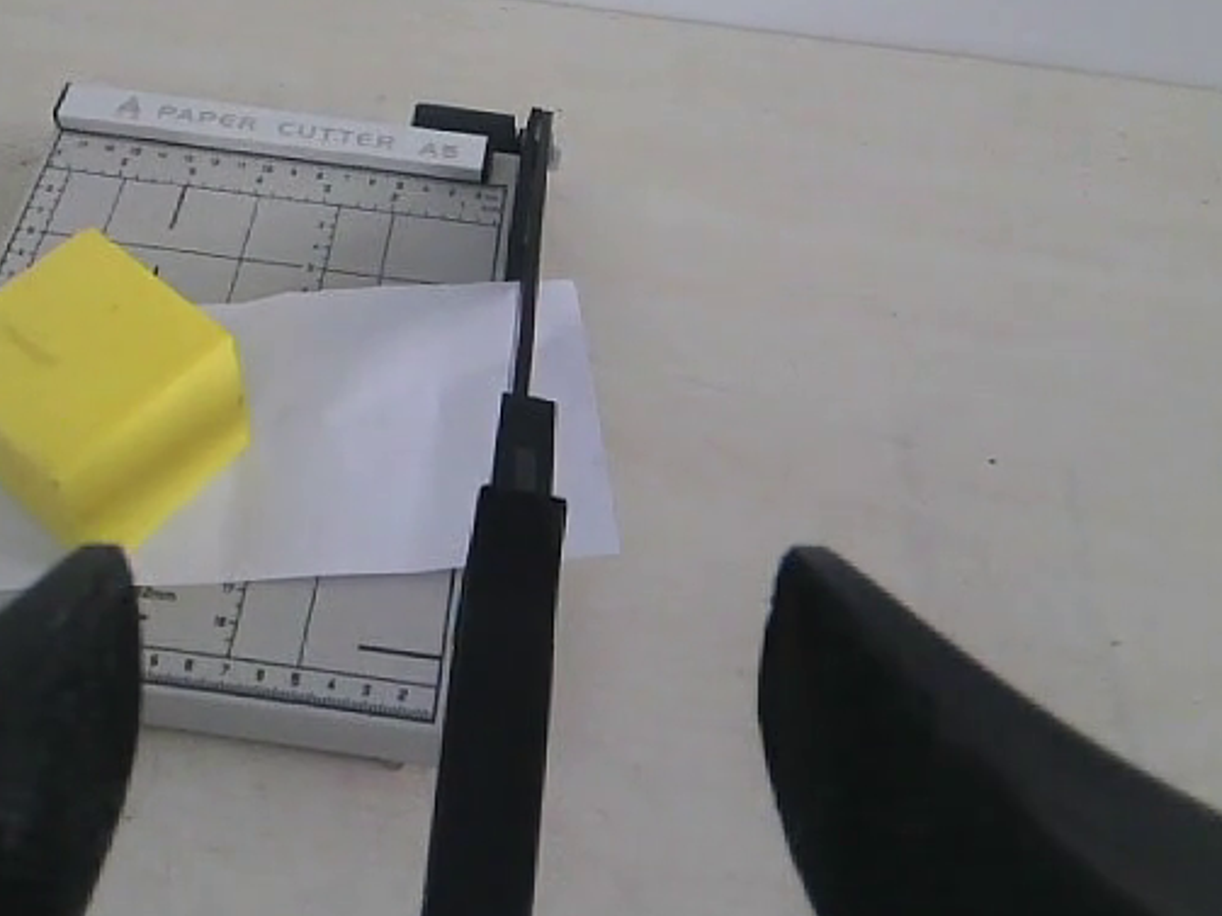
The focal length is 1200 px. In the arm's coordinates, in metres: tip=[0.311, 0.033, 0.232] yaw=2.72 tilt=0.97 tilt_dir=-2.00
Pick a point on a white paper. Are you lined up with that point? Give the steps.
White paper: pixel (375, 385)
Where the gripper would land, going straight down: (435, 863)
Offset right in the picture ≈ -0.021 m
Offset up in the picture ≈ 0.164 m
Picture right, in the arm's axes = (cos(yaw), sin(yaw)) = (cos(2.72), sin(2.72)) = (-0.912, 0.409)
Picture up, in the arm's axes = (-sin(yaw), cos(yaw)) = (-0.409, -0.912)
Move = offset right * picture right + offset up * picture up = -0.021 * (-0.912, 0.409) + 0.164 * (-0.409, -0.912) = (-0.048, -0.158) m
Goal = tip + move = (0.311, 0.033) + (-0.048, -0.158) = (0.263, -0.125) m
Distance to move = sqrt((-0.048)^2 + (-0.158)^2) = 0.165 m
Lined up (within 0.02 m)? 0.165 >= 0.02, so no
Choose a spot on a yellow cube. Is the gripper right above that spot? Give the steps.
Yellow cube: pixel (88, 385)
Where the gripper would land, going straight down: (435, 863)
Offset right in the picture ≈ -0.094 m
Offset up in the picture ≈ 0.126 m
Picture right, in the arm's axes = (cos(yaw), sin(yaw)) = (cos(2.72), sin(2.72)) = (-0.912, 0.409)
Picture up, in the arm's axes = (-sin(yaw), cos(yaw)) = (-0.409, -0.912)
Move = offset right * picture right + offset up * picture up = -0.094 * (-0.912, 0.409) + 0.126 * (-0.409, -0.912) = (0.034, -0.153) m
Goal = tip + move = (0.311, 0.033) + (0.034, -0.153) = (0.345, -0.120) m
Distance to move = sqrt(0.034^2 + (-0.153)^2) = 0.157 m
Lined up (within 0.02 m)? 0.157 >= 0.02, so no
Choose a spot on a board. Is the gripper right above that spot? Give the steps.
Board: pixel (331, 664)
Where the gripper would land, going straight down: (435, 863)
Offset right in the picture ≈ -0.028 m
Offset up in the picture ≈ 0.073 m
Picture right, in the arm's axes = (cos(yaw), sin(yaw)) = (cos(2.72), sin(2.72)) = (-0.912, 0.409)
Picture up, in the arm's axes = (-sin(yaw), cos(yaw)) = (-0.409, -0.912)
Move = offset right * picture right + offset up * picture up = -0.028 * (-0.912, 0.409) + 0.073 * (-0.409, -0.912) = (-0.004, -0.078) m
Goal = tip + move = (0.311, 0.033) + (-0.004, -0.078) = (0.307, -0.045) m
Distance to move = sqrt((-0.004)^2 + (-0.078)^2) = 0.078 m
Lined up (within 0.02 m)? 0.078 >= 0.02, so no
